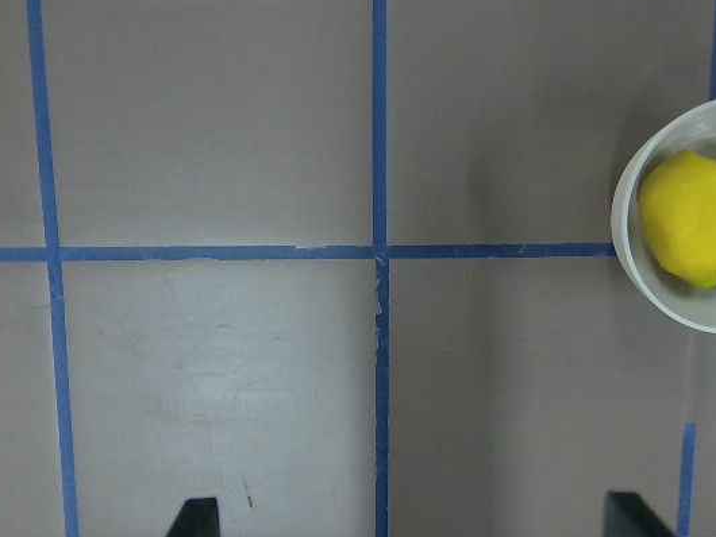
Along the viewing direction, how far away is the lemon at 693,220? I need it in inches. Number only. 16.1
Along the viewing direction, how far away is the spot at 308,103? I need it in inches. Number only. 17.6
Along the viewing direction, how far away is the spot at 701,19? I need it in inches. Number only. 17.6
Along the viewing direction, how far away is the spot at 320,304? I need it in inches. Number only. 18.3
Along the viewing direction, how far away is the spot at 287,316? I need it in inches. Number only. 18.3
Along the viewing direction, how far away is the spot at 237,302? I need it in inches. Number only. 18.2
